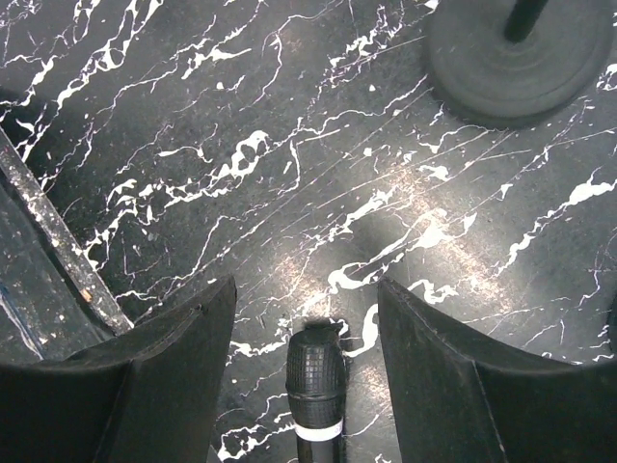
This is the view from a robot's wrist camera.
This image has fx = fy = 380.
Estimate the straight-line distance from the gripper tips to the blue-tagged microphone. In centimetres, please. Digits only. 14.0
